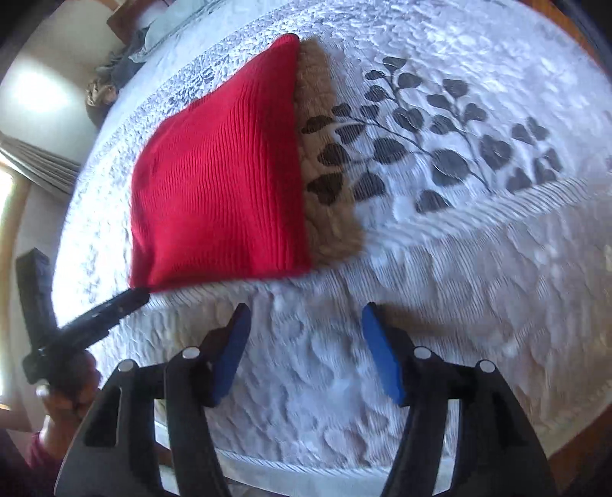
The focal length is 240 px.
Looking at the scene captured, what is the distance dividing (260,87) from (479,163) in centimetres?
16.7

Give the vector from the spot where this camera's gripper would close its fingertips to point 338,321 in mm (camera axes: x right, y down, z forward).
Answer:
(18, 5, 5)

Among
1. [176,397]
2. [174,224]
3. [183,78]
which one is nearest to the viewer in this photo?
[176,397]

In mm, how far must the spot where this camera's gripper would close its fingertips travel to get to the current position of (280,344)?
36

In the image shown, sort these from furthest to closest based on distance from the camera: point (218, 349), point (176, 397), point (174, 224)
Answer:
point (174, 224) > point (218, 349) > point (176, 397)

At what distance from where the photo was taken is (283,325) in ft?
0.490

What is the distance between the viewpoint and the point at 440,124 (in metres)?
0.131

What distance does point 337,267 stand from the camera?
0.143 m

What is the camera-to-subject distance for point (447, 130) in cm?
12.8

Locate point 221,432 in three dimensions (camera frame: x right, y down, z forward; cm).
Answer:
(-7.6, 16.1, 15.3)

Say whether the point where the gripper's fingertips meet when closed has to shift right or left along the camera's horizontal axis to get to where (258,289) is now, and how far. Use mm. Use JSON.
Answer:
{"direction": "left", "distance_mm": 35}

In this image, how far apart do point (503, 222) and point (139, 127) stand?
74.8 cm

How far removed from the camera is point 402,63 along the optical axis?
0.498 ft

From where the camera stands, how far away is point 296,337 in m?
0.144

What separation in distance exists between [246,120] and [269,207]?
7.0cm

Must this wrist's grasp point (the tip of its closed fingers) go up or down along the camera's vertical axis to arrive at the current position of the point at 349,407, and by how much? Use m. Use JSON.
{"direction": "down", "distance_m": 0.059}

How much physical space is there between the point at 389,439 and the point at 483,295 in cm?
10.2

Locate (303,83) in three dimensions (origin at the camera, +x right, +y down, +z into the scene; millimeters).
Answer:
(-4, -169, 192)

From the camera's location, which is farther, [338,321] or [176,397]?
[338,321]

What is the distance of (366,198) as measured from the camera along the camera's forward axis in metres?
0.145

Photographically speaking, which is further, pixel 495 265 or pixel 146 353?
pixel 146 353

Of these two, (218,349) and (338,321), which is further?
(338,321)

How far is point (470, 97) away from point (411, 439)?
0.214 m

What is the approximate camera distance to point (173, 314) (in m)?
0.200

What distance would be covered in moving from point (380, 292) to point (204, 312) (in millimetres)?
141

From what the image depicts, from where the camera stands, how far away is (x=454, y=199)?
0.121 meters

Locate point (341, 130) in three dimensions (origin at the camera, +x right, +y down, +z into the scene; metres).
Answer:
(0.026, -0.092, 0.161)
